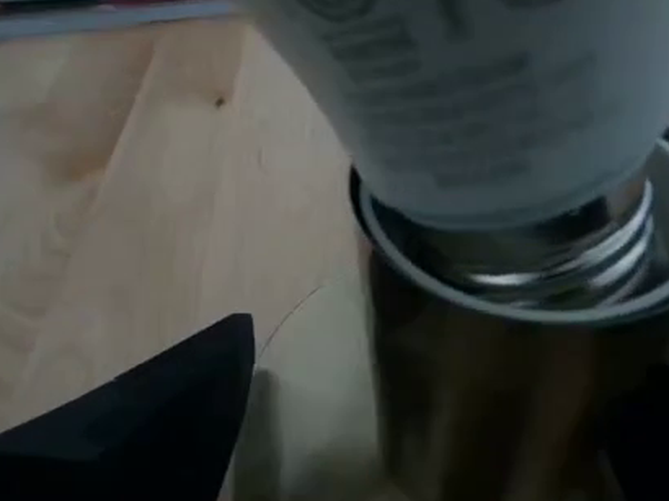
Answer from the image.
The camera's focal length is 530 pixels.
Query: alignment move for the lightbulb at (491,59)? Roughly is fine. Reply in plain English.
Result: That's 0 cm right and 5 cm up.
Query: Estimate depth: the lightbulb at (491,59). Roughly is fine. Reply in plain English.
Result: The depth is 5 cm.
